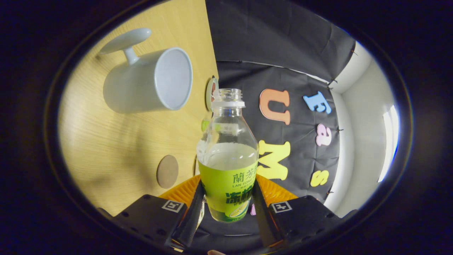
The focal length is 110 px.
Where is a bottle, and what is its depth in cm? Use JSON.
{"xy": [228, 159], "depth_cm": 9.0}
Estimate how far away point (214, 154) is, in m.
0.09
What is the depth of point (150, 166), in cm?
15.9
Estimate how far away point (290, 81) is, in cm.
85.3
